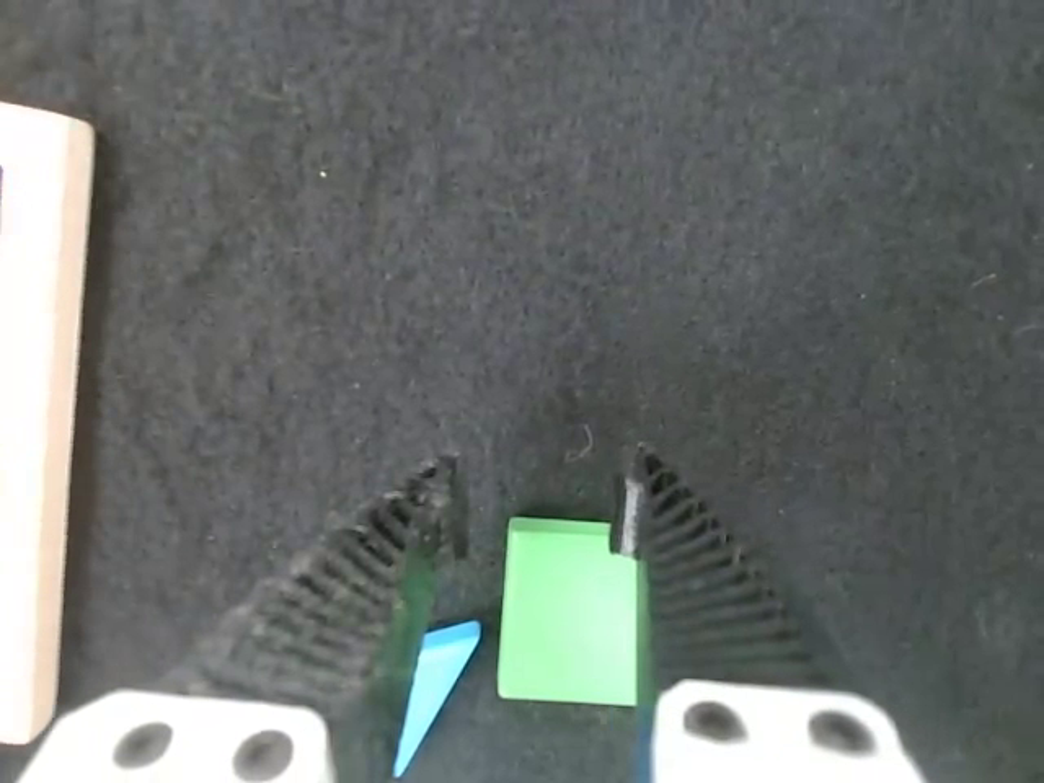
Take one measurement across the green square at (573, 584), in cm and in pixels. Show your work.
Real span ≈ 3.5 cm
Opposite edges: (566, 703), (578, 520)
Span in the image = √((578 − 566)² + (703 − 520)²) = 183 px
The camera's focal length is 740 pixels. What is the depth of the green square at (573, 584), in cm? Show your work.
Distance = focal length × real span ÷ span in the image = 740 × 3.5 ÷ 183 = 14.2 cm
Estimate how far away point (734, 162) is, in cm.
13.5
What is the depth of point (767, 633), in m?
0.088
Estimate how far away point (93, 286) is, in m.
0.139
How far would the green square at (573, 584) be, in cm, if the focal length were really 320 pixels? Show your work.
Distance = focal length × real span ÷ span in the image = 320 × 3.5 ÷ 183 = 6.1 cm
